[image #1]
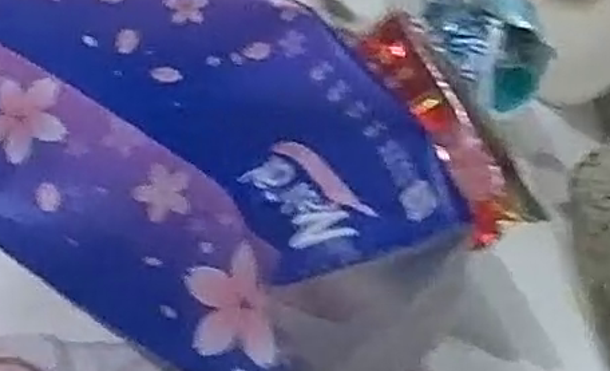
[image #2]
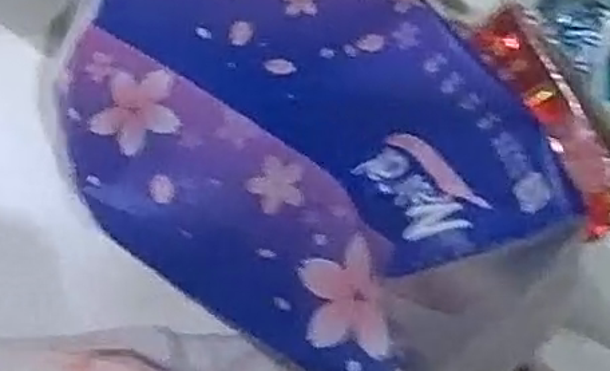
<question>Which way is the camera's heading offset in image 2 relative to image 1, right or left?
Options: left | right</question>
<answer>left</answer>
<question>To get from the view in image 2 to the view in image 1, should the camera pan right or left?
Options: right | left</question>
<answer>right</answer>
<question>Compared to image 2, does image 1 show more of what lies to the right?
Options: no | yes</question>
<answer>yes</answer>
